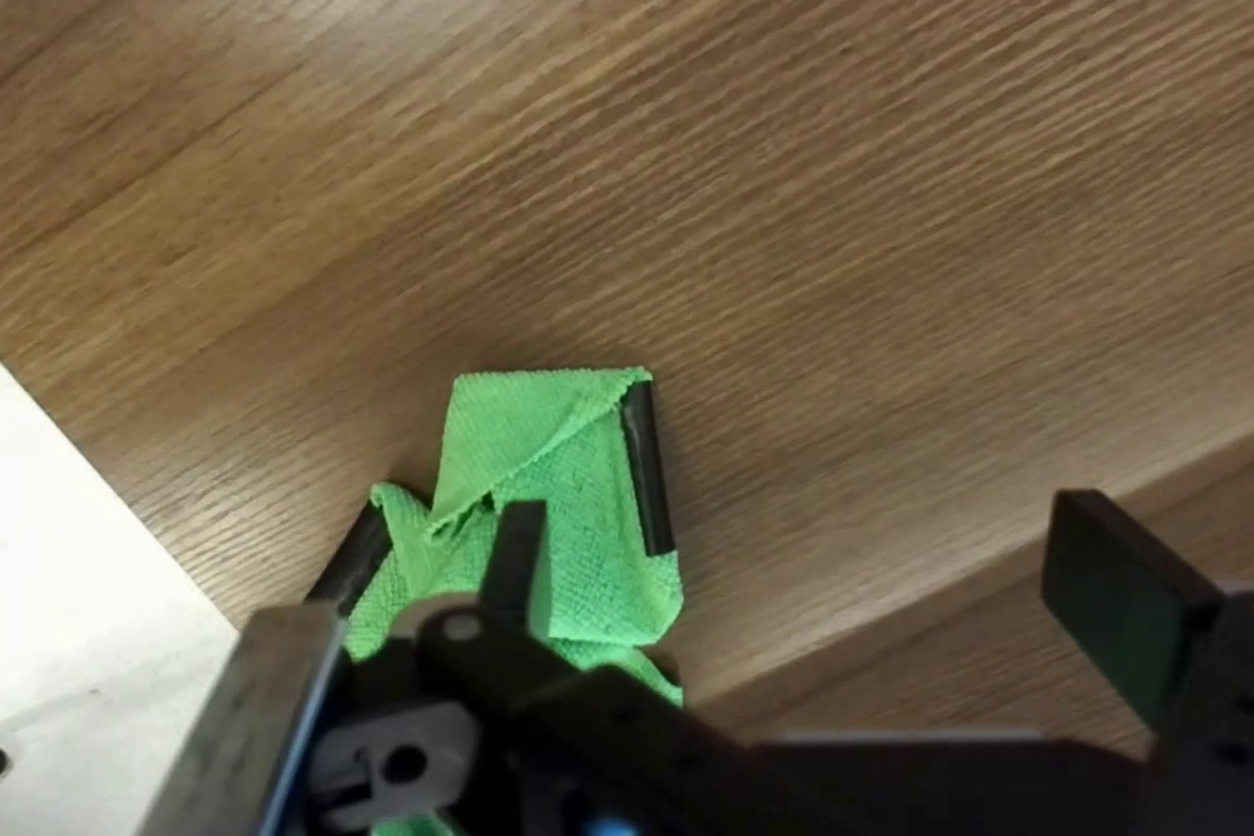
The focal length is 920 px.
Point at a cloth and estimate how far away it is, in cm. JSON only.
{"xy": [533, 441], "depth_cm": 24.6}
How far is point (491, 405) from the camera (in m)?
0.250
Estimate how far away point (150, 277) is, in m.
0.259
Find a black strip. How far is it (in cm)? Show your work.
Pixel: (639, 397)
Edge pixels: (633, 386), (658, 554)
Size in pixels = sqrt((658 - 633)**2 + (554 - 386)**2) = 170 px
Physical size ~ 4.8 cm
Distance from the camera = focal length * physical size / size in pixels = 920 * 4.8 / 170 = 26.0 cm
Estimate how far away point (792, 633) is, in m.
0.291
